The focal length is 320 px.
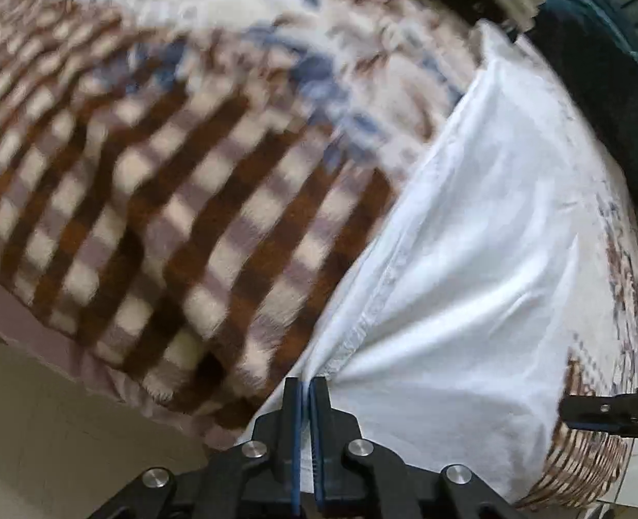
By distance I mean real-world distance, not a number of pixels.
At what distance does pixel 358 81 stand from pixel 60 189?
17.6 centimetres

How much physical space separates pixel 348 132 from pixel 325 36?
0.312 ft

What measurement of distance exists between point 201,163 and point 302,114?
0.06 meters

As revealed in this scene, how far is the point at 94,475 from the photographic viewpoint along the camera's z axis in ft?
1.52

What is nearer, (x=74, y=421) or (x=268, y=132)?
(x=268, y=132)

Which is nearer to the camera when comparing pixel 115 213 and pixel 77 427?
pixel 115 213

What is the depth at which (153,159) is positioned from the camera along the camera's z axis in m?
0.11

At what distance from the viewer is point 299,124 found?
0.15 metres

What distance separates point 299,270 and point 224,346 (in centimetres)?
4.3

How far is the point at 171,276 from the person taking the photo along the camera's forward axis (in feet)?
0.34

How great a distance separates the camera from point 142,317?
10.4 cm

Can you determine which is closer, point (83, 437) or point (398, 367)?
point (398, 367)

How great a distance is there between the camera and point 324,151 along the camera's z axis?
0.497ft

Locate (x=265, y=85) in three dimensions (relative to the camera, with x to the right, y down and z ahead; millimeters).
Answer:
(-26, -93, 147)

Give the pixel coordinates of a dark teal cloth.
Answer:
[619, 81]

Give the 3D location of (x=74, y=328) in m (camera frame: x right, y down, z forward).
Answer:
(-0.101, 0.025, 0.099)

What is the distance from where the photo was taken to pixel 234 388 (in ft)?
0.35

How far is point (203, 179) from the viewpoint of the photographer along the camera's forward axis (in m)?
0.12
